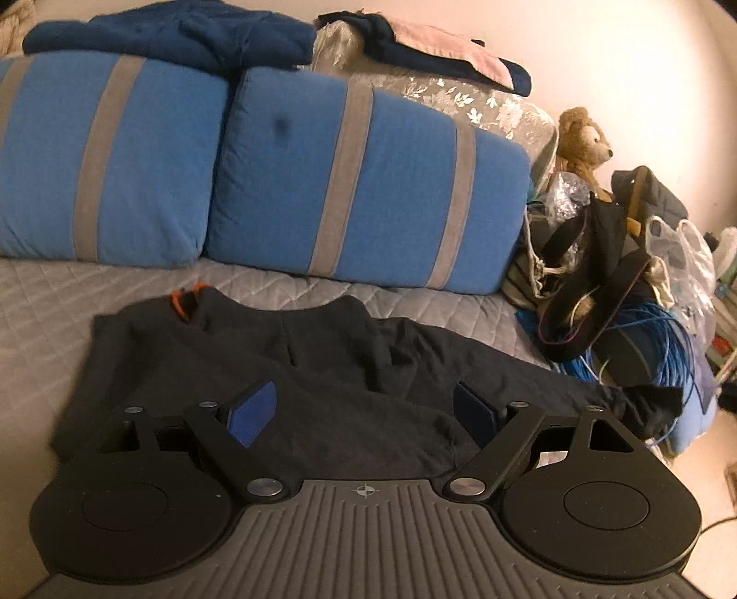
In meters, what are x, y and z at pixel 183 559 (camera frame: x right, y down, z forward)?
(-0.029, 0.040, 0.038)

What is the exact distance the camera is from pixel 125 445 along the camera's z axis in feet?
0.24

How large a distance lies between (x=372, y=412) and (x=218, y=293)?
222 millimetres

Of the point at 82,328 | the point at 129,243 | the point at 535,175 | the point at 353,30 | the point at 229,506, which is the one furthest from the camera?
the point at 535,175

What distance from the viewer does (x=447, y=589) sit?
0.119 feet

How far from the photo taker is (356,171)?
1.512 ft

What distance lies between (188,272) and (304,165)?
0.22m

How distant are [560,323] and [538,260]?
0.12 metres

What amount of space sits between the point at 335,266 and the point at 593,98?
1.01m

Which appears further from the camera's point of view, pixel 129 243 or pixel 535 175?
pixel 535 175

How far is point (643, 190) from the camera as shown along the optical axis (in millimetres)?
696

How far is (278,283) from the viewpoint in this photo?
48.3 cm

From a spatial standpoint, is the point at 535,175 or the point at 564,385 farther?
the point at 535,175

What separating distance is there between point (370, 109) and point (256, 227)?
9.44 inches

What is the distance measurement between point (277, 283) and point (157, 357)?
23.8cm

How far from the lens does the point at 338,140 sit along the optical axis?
43.8 cm

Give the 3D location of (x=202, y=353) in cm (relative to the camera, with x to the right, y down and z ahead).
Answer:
(-15.0, 4.0, 29.1)

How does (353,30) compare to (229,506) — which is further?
(353,30)

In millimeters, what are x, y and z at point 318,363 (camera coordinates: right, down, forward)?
(-48, 56, 354)

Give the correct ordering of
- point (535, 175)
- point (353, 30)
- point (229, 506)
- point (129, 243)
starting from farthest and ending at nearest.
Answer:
point (535, 175), point (353, 30), point (129, 243), point (229, 506)

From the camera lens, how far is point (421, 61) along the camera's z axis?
0.47 metres

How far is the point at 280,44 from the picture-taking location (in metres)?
0.36

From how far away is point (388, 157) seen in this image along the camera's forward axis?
0.47 meters
